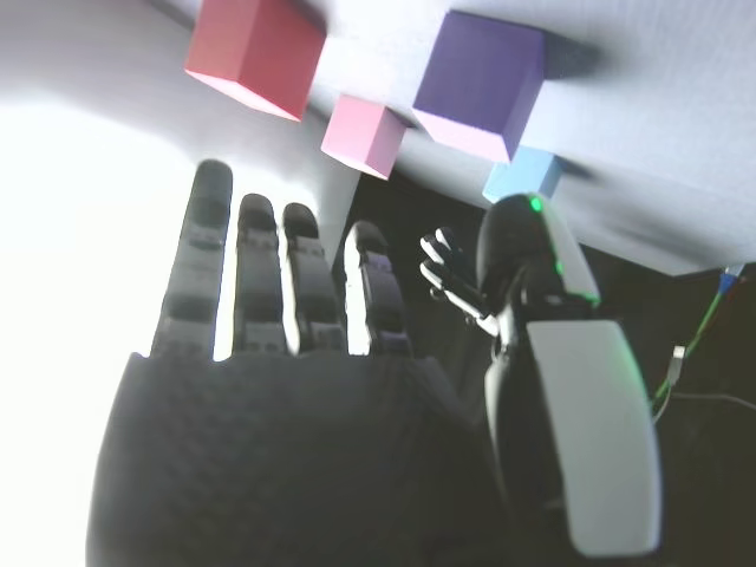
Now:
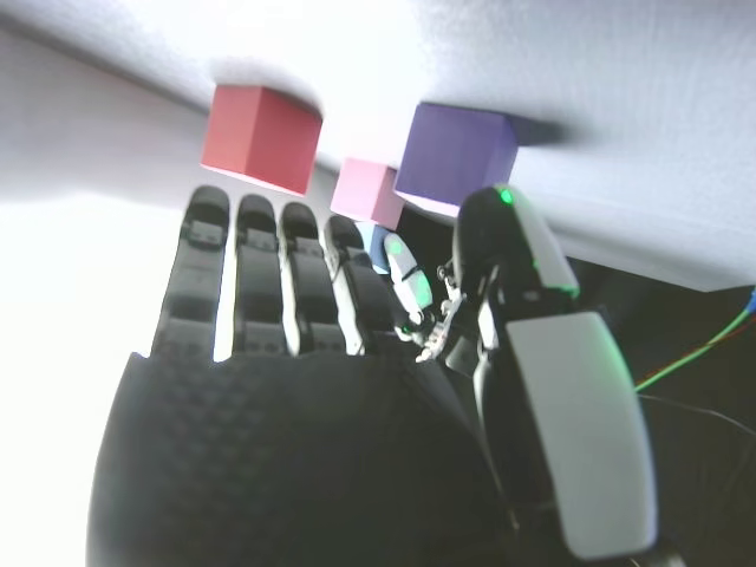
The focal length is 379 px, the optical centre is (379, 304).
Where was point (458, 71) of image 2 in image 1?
out of view
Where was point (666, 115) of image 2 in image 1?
[724, 40]
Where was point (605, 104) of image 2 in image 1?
[661, 22]
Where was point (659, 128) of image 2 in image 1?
[709, 59]
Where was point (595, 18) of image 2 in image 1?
out of view
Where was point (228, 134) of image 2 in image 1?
[220, 36]
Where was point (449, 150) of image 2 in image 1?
[478, 66]
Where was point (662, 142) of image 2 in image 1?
[704, 78]
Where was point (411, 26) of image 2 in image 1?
out of view
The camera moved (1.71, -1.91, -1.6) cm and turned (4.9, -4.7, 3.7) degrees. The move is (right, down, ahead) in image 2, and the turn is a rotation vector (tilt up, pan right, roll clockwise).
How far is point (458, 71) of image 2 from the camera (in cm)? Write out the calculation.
Match in image 1: out of view, so can't triangulate
Depth ~ 15.1 cm
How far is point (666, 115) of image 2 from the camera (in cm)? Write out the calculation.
Match in image 1: (724, 40)
Lens distortion: too large to triangulate
Depth ~ 13.6 cm
